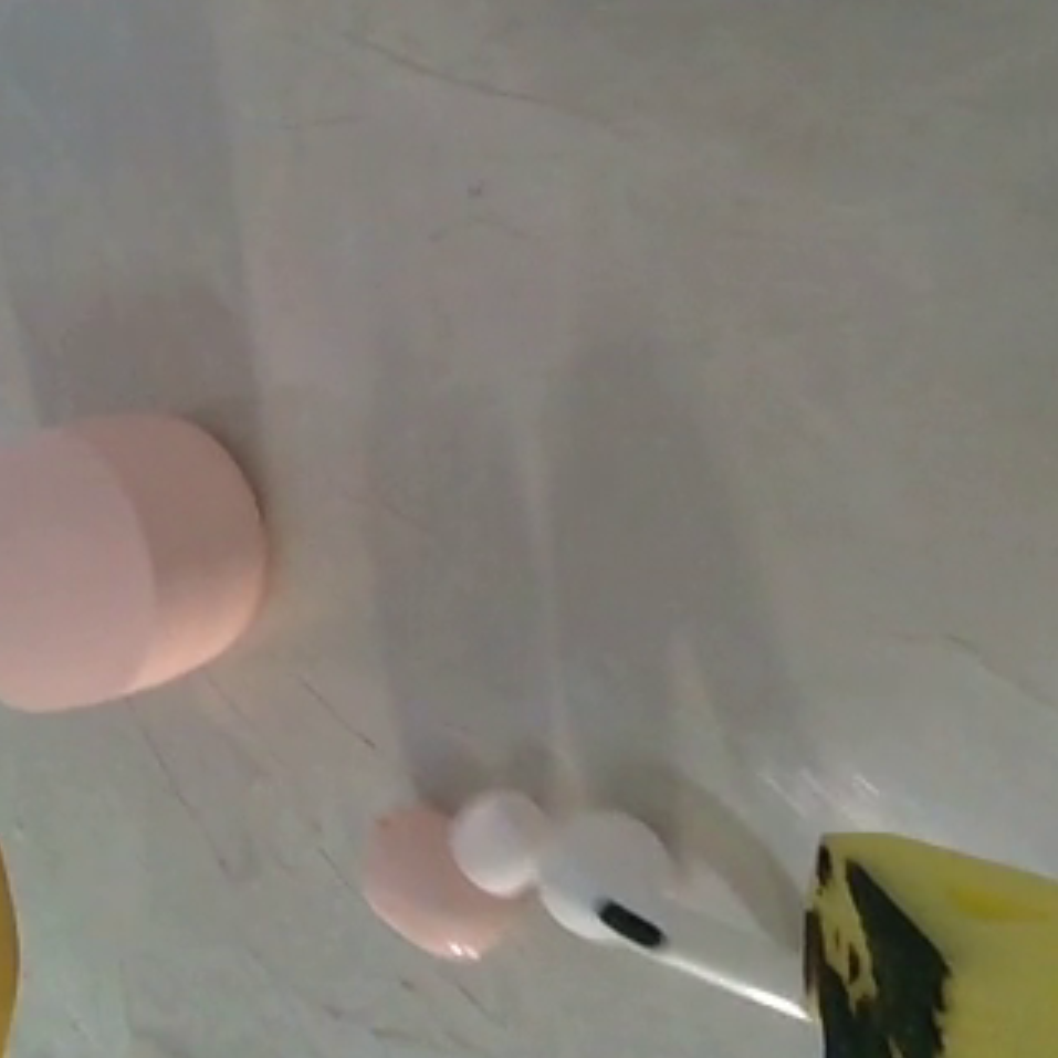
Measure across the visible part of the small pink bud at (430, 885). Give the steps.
True size ≈ 2.1 cm
Edges: (378, 818), (485, 954)
Apparent size = √((485 − 378)² + (954 − 818)²) = 173 px
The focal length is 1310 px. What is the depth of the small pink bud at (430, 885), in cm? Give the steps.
Distance = focal length × true size ÷ apparent size = 1310 × 2.1 ÷ 173 = 15.9 cm
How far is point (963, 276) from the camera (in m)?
0.120
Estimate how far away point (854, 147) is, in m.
0.125
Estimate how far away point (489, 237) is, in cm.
15.6
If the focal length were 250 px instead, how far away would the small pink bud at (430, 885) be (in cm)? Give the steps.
Distance = focal length × true size ÷ apparent size = 250 × 2.1 ÷ 173 = 3.0 cm
